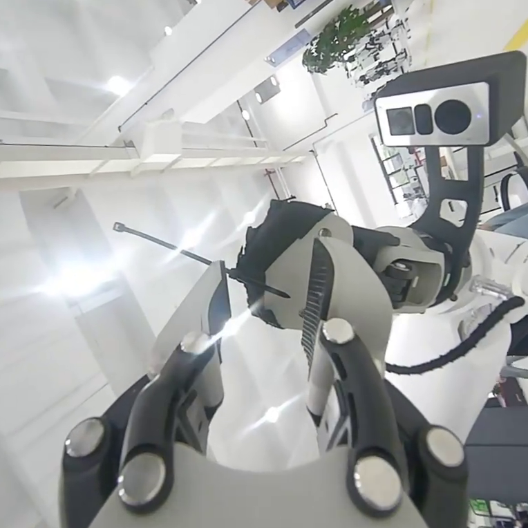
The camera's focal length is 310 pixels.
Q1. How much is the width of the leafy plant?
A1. Approx. 0.6 m

